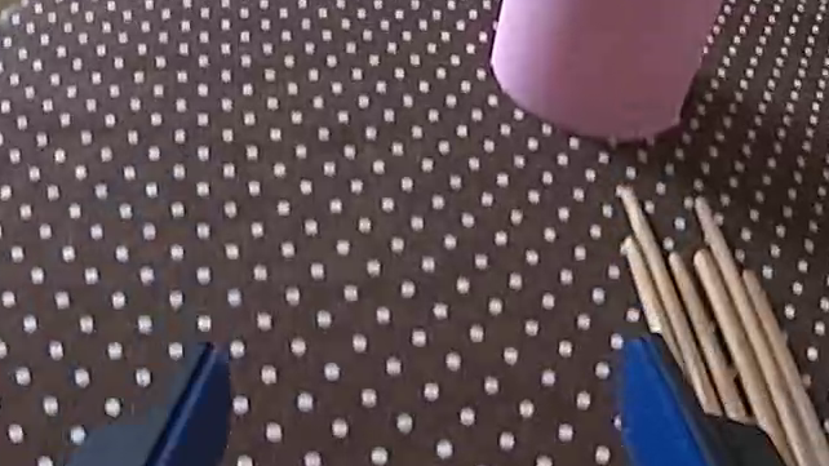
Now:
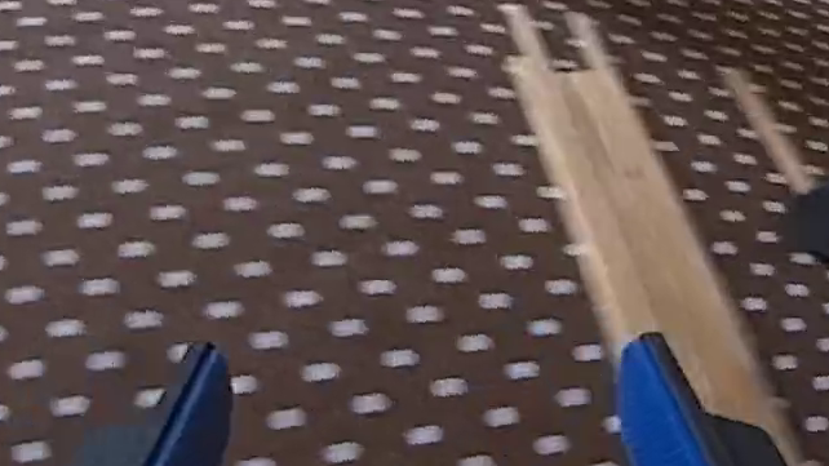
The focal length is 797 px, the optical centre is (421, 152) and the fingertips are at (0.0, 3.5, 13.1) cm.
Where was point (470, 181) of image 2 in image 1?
[591, 349]
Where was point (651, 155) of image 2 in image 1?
[745, 328]
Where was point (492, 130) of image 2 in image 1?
[609, 306]
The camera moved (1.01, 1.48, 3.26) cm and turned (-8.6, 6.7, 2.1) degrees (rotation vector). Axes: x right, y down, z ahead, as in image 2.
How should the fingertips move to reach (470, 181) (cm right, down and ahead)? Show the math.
In image 1: (591, 349)
Lens distortion: too large to triangulate
Estimated depth ~ 18.9 cm
Right of the camera = (x - centre x) * depth / focal length = (470 - 421) * 18.9 / 797 = 1.2 cm
Down from the camera = (y - centre y) * depth / focal length = (181 - 152) * 18.9 / 797 = 0.7 cm
Offset = (right, down, depth) - fingertips = (1.2, 0.7, 18.9) - (0.0, 3.5, 13.1) = (1.2, -2.8, 5.8) cm
Is that point where the fingertips would close? no
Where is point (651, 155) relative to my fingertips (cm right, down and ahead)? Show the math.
In image 1: (745, 328)
Lens distortion: too large to triangulate
Estimated depth ~ 20.5 cm
Right of the camera ~ 6.1 cm
Down from the camera ~ 0.1 cm
Offset = (right, down, depth) - fingertips = (6.1, 0.1, 20.5) - (0.0, 3.5, 13.1) = (6.1, -3.4, 7.4) cm
Is that point where the fingertips would close? no
